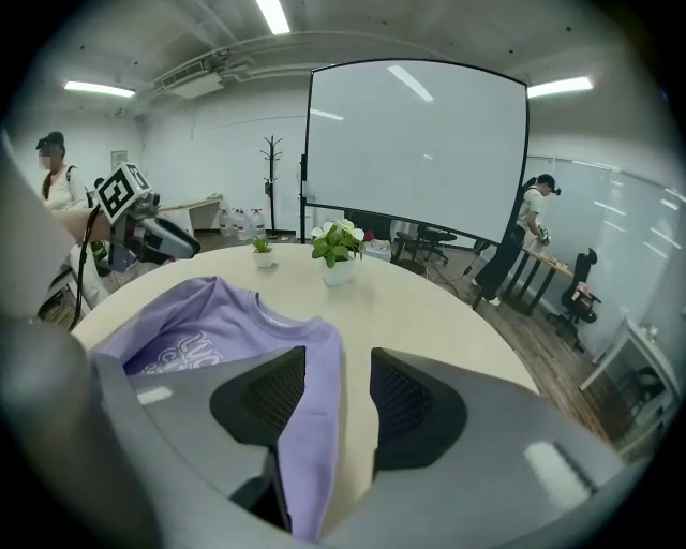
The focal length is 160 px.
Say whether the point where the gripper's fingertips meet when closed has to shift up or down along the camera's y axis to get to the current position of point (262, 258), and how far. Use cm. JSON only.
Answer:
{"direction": "up", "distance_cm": 8.3}

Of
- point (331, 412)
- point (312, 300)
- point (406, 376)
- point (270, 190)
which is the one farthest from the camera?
point (270, 190)

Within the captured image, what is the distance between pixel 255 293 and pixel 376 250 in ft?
3.300

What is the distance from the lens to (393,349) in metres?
0.237

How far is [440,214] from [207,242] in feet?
10.937

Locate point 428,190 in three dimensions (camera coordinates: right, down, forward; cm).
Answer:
(43.7, -39.6, 70.0)

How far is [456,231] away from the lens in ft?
2.348

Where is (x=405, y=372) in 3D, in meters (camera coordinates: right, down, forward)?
(0.029, 0.046, 0.062)

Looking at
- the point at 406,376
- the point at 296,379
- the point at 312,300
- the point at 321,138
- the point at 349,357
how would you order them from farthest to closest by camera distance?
1. the point at 321,138
2. the point at 312,300
3. the point at 349,357
4. the point at 296,379
5. the point at 406,376

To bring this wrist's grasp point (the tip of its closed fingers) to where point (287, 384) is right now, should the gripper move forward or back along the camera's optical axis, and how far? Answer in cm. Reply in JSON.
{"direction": "back", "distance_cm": 3.0}

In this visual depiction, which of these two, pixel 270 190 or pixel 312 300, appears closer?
pixel 312 300

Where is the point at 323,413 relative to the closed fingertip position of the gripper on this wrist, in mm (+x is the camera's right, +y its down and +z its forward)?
(-11, 98, 31)

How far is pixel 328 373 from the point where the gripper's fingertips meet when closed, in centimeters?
10.5

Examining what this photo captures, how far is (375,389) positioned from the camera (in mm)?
85

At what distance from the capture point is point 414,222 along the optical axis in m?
0.792

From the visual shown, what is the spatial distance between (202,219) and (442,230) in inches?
158.11

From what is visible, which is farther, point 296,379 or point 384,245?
point 384,245

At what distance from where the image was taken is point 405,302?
0.342 m

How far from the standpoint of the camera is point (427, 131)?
572 mm

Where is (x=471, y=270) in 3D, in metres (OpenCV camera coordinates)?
(2.207, 0.010, 2.301)

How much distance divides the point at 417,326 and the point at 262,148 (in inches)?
126.99

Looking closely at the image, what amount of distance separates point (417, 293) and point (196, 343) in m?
0.459

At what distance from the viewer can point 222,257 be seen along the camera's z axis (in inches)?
18.03

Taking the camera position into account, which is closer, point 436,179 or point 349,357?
point 349,357

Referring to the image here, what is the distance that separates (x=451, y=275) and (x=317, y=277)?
2398 mm

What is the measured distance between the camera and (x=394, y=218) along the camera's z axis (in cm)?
82.8

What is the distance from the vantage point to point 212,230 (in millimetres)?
2825
